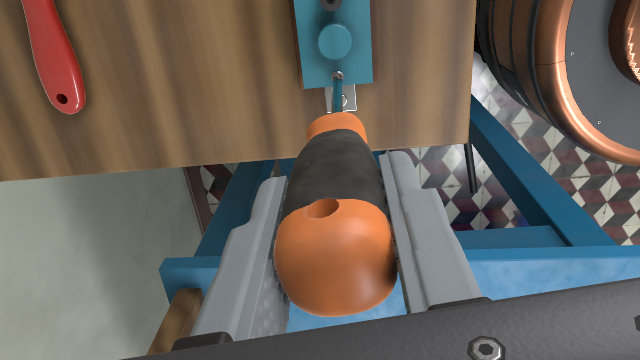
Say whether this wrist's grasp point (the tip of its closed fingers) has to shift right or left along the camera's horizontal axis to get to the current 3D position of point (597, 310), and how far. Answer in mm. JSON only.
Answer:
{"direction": "right", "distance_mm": 30}

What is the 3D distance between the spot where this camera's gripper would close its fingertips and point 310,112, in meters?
0.191

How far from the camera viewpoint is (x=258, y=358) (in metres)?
0.064

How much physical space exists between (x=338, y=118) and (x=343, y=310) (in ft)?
0.300

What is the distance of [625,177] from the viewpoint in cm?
132.6

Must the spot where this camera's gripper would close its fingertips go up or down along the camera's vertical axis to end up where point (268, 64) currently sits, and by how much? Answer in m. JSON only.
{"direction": "up", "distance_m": 0.090}

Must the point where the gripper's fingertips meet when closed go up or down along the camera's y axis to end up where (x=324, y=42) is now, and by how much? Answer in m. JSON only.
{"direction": "up", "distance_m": 0.091}

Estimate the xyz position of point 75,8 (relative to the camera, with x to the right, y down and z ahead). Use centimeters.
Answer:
(-17.7, -12.4, 30.5)

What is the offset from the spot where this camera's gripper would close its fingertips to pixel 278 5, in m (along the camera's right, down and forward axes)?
(-0.036, -0.127, 0.145)

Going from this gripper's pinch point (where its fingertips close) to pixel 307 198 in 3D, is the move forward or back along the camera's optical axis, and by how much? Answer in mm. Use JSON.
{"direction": "back", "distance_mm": 37}

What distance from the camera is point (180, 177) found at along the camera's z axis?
49.01 inches

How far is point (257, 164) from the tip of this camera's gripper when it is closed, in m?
0.648

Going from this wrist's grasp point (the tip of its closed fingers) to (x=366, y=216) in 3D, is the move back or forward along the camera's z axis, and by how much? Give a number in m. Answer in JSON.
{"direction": "back", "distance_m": 0.049}

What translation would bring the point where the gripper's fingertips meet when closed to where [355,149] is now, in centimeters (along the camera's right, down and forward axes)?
(0.5, -1.3, -1.3)

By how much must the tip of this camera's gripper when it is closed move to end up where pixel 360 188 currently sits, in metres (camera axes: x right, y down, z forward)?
(0.005, -0.001, -0.036)

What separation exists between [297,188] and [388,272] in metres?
0.036

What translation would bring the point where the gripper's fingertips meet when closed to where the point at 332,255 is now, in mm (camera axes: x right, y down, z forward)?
(-4, 15, -53)

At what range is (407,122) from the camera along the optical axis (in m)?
0.334

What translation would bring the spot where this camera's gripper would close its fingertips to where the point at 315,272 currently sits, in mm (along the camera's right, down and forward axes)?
(-8, 19, -51)

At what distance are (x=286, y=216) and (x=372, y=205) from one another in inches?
0.91
